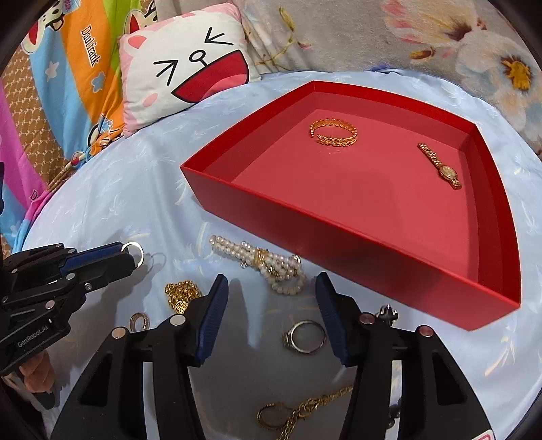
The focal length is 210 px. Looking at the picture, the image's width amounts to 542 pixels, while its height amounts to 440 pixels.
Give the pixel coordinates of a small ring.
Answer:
(139, 321)

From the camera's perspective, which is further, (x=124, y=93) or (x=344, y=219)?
(x=124, y=93)

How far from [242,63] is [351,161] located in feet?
1.33

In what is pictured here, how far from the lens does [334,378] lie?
0.293ft

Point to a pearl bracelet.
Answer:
(268, 262)

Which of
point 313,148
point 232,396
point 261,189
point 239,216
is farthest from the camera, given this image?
point 313,148

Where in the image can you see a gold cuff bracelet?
(334, 133)

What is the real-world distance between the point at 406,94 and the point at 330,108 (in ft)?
0.48

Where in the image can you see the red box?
(339, 217)

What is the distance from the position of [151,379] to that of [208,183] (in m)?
0.14

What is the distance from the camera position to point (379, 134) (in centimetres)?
21.8

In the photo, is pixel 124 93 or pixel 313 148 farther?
pixel 124 93

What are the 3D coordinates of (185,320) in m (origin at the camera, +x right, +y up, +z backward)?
(-0.036, -0.038, -0.076)

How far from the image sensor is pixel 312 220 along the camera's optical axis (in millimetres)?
99

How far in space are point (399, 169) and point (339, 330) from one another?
0.576ft

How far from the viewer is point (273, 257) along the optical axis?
130mm

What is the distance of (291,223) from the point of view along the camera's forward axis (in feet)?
0.37

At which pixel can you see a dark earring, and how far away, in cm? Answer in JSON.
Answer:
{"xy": [388, 313], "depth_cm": 10.4}

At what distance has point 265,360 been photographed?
0.334 ft

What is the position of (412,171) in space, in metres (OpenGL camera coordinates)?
(0.142, 0.058, -0.174)

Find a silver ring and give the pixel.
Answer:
(305, 337)

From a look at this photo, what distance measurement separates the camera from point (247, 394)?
0.09m

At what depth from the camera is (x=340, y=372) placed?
0.298ft
